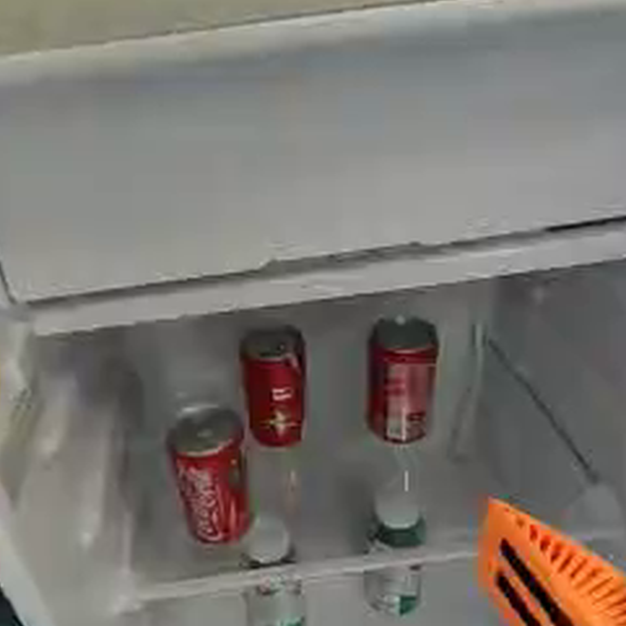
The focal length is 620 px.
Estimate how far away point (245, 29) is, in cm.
17.2
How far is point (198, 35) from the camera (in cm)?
17.1
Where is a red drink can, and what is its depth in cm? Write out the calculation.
Location: (203, 445)
Endpoints: (203, 403), (212, 541)
Size in the image = √((212 - 203)² + (541 - 403)²) = 138 px
True size ≈ 10.7 cm
Depth = focal length · true size / size in the image = 620 · 10.7 / 138 = 48.1 cm
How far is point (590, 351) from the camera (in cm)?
48.8
